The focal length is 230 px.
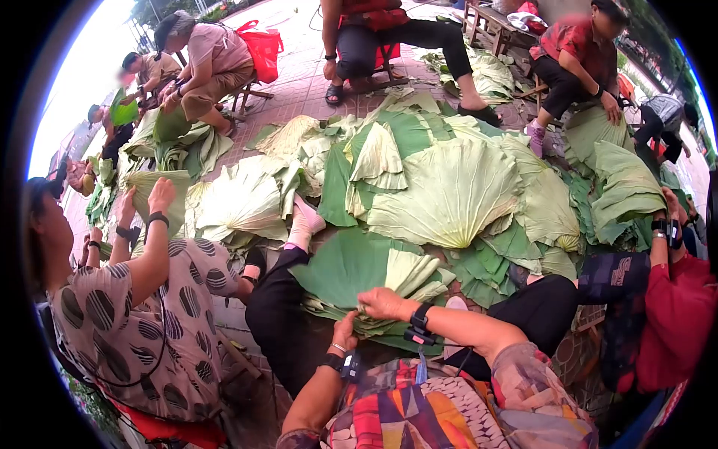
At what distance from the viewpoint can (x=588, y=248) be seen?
59.8 cm

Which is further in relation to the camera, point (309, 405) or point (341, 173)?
point (341, 173)

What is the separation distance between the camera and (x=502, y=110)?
100.2 centimetres

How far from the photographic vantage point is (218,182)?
2.955 feet

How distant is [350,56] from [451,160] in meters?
0.572

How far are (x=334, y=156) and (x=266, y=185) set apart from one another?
292 millimetres

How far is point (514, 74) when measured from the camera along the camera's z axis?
126.4cm

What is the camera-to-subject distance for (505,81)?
1.104m

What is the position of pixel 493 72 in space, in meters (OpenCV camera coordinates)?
(0.777, -0.993, 1.126)

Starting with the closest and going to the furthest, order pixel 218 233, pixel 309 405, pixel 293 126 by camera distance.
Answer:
pixel 309 405 → pixel 218 233 → pixel 293 126

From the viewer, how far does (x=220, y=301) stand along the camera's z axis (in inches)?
28.84

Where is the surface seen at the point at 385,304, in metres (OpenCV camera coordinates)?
(0.021, 0.170, 0.458)

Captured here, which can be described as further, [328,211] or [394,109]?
[394,109]

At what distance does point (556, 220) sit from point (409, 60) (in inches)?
52.23

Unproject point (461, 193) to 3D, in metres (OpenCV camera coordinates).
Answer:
(0.282, -0.098, 0.709)

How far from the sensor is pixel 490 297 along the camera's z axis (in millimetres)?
651

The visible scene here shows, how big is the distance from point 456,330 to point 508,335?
0.322 ft

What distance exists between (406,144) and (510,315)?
0.668 m

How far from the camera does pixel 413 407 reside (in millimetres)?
231

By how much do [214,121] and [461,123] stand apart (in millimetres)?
1254

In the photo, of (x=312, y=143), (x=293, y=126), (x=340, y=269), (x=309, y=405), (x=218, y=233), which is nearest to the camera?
(x=309, y=405)

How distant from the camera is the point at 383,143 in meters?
0.795

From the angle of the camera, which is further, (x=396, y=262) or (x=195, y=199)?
(x=195, y=199)
